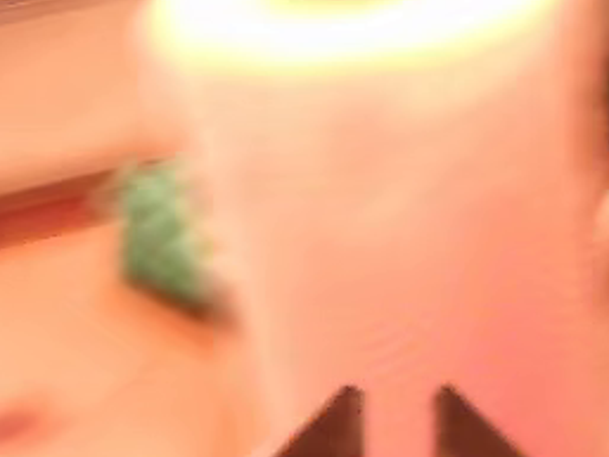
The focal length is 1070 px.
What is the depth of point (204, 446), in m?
0.433
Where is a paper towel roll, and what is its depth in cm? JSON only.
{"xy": [377, 58], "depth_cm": 23.0}
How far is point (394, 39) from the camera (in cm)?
23.0
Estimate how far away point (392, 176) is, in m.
0.244
